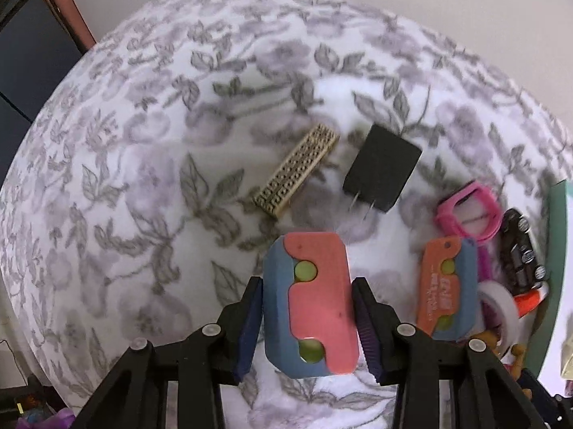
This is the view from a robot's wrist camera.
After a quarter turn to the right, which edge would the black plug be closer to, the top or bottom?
Bottom.
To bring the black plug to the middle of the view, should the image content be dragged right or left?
Left.
